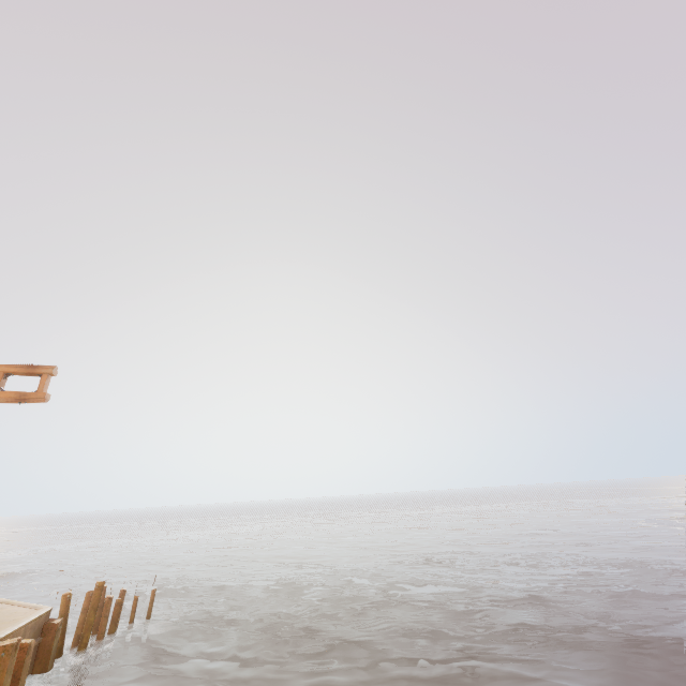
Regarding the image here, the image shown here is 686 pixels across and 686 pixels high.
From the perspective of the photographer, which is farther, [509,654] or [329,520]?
[329,520]

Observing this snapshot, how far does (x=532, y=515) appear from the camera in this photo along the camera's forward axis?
61.8 meters

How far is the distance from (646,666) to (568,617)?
174 inches

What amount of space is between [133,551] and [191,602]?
109 ft

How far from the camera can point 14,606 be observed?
38.8 ft

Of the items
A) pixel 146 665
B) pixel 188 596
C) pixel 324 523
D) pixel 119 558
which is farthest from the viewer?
pixel 324 523

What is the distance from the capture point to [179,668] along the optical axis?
1218 cm

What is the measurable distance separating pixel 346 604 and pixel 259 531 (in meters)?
51.6

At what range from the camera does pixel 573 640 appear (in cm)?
1247

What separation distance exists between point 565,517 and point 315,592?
51.9 metres

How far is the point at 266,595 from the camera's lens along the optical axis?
20.7 m

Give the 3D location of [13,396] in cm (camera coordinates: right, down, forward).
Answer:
(-868, 140, 903)

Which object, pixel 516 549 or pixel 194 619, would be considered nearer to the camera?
pixel 194 619

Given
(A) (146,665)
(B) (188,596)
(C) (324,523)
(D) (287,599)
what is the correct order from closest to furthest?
(A) (146,665), (D) (287,599), (B) (188,596), (C) (324,523)

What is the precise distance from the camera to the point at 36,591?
2556cm

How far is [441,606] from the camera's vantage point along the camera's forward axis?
16953mm

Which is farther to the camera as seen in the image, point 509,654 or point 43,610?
point 509,654

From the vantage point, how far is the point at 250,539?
50.3 meters

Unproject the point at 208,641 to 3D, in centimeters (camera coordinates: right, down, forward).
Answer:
(-564, 1251, 1438)

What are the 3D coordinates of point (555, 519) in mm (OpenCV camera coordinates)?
(32566, 26988, 52500)

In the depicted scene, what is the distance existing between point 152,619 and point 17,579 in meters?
19.8

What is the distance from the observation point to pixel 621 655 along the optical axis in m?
11.2

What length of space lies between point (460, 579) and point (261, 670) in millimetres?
14766
